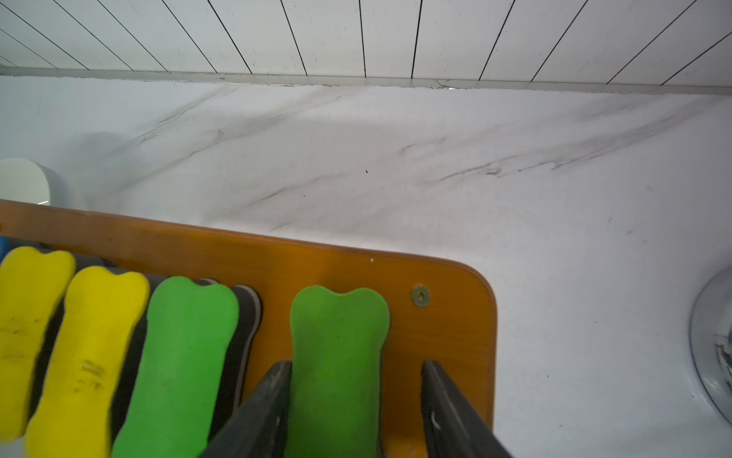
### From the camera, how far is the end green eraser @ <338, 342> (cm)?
About 9.3 cm

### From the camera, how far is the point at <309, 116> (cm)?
About 31.3 cm

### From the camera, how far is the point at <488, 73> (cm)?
About 30.2 cm

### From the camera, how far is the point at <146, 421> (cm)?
About 8.9 cm

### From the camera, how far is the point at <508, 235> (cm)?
About 25.4 cm

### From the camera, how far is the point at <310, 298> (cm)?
About 9.8 cm

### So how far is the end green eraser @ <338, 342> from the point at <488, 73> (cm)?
About 33.9 cm

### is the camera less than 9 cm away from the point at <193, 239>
No

